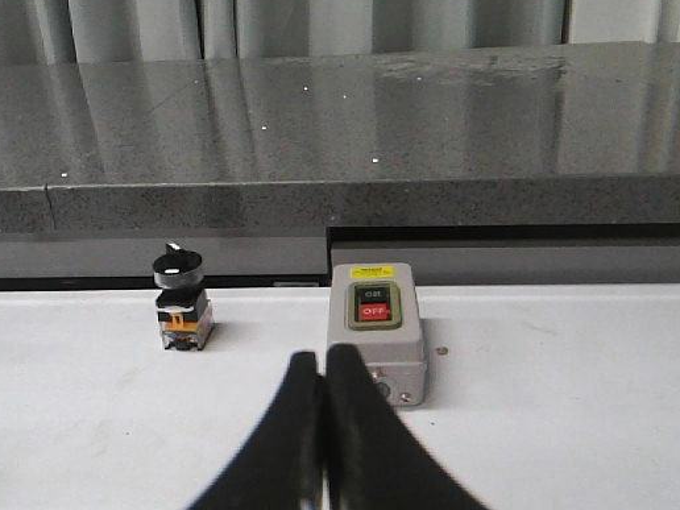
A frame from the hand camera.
The grey button box located at [376, 331] is less than 200mm from camera, true?
A. No
B. Yes
Answer:
A.
Could you check which is nearer to the camera, the surface at [154, 472] or the black-knobbed switch located at [179, 299]?
A. the black-knobbed switch located at [179, 299]
B. the surface at [154, 472]
Answer:
B.
In terms of depth, which comes first from the camera: the surface at [88, 291] or the surface at [282, 475]?
A. the surface at [88, 291]
B. the surface at [282, 475]
Answer:
B.
